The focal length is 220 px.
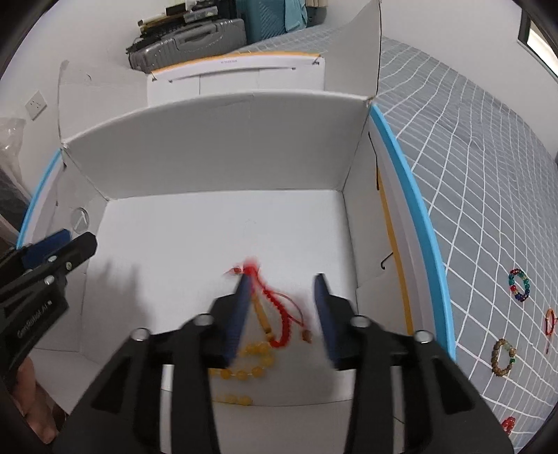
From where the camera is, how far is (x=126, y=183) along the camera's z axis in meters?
0.210

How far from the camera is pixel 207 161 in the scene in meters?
0.197

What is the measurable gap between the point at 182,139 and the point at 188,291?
14.3 cm

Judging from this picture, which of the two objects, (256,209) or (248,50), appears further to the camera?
(248,50)

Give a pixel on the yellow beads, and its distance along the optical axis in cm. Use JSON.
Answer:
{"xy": [251, 359], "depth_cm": 15.8}

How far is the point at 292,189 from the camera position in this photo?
24.0 cm

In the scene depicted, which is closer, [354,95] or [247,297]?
[247,297]

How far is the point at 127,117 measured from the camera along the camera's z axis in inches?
5.35

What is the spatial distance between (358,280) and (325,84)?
324 mm

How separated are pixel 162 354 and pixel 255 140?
17.2cm

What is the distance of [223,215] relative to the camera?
8.83 inches

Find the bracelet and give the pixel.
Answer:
(275, 307)

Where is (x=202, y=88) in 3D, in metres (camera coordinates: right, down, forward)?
(-0.150, -0.253, 0.309)

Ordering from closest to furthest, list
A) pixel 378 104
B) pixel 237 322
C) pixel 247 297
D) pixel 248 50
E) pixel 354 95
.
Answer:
pixel 237 322 < pixel 247 297 < pixel 354 95 < pixel 378 104 < pixel 248 50

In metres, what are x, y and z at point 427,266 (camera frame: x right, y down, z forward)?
(0.068, 0.018, 0.085)

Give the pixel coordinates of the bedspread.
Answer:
[470, 157]

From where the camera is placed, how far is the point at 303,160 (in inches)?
7.90

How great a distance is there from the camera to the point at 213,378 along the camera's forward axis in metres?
0.148

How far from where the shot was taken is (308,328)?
0.564ft

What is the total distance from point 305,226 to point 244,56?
0.325 metres
